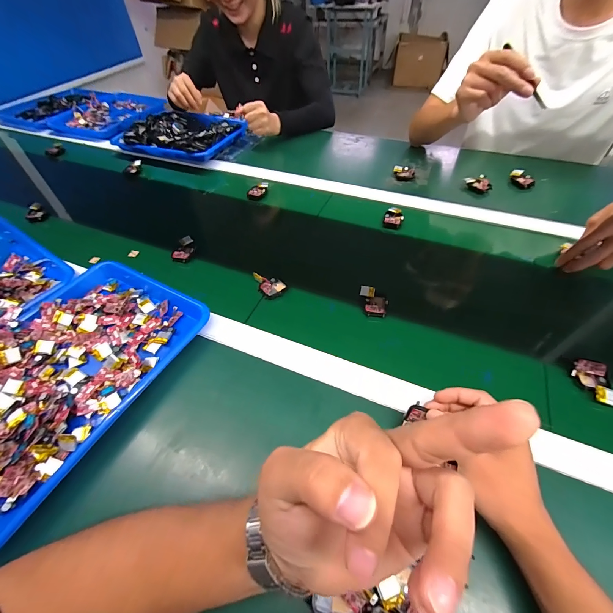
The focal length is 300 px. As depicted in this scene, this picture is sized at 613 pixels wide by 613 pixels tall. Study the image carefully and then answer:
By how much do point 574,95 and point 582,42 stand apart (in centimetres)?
8.7

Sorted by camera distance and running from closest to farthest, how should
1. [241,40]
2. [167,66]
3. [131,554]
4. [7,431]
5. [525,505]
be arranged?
[131,554] < [525,505] < [7,431] < [241,40] < [167,66]

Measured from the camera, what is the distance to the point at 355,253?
873mm

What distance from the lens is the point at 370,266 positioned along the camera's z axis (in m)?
0.858

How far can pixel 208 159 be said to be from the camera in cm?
73.7

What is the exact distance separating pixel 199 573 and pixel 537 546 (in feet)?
0.844

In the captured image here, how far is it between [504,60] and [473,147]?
14.33 inches

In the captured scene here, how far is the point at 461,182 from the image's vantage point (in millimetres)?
662

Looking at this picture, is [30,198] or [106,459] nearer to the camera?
[106,459]

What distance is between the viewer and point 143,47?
1.654 m

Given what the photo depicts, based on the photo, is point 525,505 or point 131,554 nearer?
point 131,554

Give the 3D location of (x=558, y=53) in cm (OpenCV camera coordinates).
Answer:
(50.5, -50.6, 59.0)

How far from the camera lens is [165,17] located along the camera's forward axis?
1.633 m

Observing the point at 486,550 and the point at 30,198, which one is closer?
the point at 486,550

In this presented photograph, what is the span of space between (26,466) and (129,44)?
216.7cm

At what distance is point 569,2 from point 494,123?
209 mm

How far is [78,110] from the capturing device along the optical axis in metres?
0.940

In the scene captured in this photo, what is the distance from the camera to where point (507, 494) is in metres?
0.251

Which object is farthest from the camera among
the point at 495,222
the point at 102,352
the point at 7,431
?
the point at 495,222

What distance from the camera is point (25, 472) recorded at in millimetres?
313

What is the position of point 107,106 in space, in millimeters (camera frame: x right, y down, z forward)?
(-662, -663, 979)

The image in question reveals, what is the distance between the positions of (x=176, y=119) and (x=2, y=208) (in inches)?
31.66

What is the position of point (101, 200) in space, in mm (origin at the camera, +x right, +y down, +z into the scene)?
(-850, -439, 1226)
